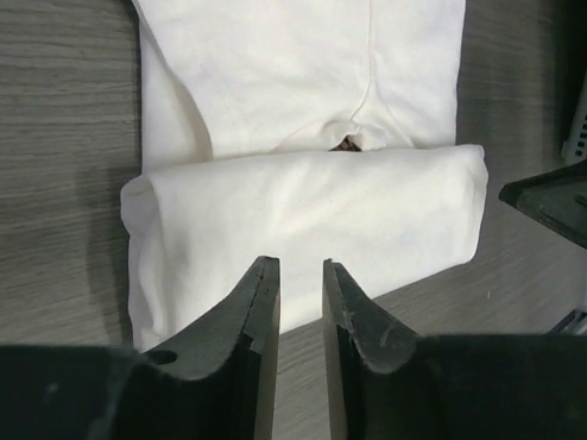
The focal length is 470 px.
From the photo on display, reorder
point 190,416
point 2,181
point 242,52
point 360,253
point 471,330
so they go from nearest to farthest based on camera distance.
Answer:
point 190,416 < point 2,181 < point 242,52 < point 360,253 < point 471,330

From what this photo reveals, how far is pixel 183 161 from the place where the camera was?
7.86 inches

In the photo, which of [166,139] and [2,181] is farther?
[166,139]

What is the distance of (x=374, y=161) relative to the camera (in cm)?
25.5

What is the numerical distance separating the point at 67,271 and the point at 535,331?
55.0 centimetres

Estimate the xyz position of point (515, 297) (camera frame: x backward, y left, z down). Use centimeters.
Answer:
(-50.0, -24.2, 8.5)

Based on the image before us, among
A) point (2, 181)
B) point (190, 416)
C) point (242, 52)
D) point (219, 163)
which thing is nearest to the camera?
point (190, 416)

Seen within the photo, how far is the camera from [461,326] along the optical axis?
41.7 cm

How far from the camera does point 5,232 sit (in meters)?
0.17

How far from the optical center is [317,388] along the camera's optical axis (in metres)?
0.29

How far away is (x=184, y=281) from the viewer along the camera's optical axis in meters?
0.18

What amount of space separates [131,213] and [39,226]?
32 millimetres

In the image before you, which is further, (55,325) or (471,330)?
(471,330)

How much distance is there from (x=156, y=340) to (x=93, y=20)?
0.13 metres

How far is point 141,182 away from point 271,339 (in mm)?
102

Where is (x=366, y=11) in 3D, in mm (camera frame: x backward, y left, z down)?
(-262, -42, -119)

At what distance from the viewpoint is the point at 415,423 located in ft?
0.12

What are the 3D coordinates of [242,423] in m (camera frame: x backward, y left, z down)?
(-0.060, 0.006, 0.026)

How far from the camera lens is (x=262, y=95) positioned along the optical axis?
0.22 m

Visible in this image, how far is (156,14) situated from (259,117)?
60 mm

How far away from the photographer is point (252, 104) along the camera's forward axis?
0.21 meters

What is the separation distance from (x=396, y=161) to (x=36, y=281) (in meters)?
0.19

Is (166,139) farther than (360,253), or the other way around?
(360,253)
